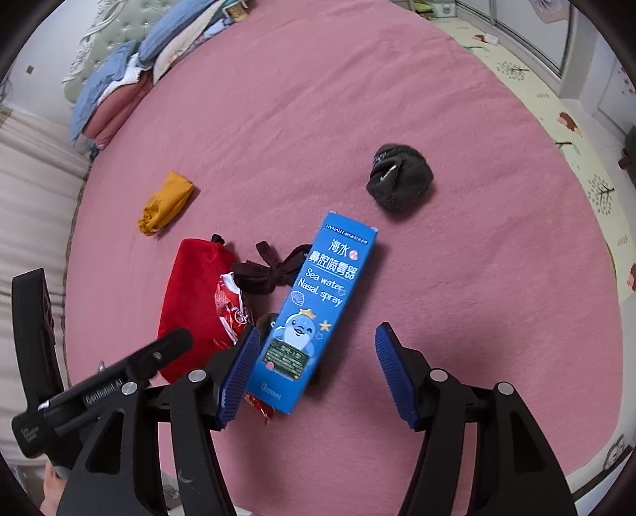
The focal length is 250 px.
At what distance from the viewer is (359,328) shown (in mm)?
227

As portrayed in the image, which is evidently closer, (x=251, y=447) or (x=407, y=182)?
(x=407, y=182)

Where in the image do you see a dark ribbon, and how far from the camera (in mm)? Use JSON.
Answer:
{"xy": [274, 270], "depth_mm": 258}

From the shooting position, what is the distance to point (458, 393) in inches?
2.62

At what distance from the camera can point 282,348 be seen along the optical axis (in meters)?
0.19

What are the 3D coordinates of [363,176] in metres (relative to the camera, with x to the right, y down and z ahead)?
(0.052, -0.102, 0.258)

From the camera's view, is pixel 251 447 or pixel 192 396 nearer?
pixel 192 396

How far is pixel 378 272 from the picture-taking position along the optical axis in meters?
0.23

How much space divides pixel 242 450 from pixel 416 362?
30.0cm

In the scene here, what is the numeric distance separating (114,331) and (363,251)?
0.62m

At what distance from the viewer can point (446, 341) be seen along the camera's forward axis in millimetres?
192

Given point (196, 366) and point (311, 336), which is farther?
point (196, 366)

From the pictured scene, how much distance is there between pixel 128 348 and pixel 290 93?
60.5 centimetres

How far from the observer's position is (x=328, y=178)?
0.898 feet

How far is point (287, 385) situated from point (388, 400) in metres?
0.10

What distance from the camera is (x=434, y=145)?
0.756ft

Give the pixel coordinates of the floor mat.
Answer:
(576,158)

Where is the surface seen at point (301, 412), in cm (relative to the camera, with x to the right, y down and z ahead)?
(-1.7, 15.9, 23.2)

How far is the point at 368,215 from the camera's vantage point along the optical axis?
0.809 feet

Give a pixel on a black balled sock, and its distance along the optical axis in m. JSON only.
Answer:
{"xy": [399, 178], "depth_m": 0.198}

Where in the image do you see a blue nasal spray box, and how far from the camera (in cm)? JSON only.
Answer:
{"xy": [318, 305], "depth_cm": 19.3}
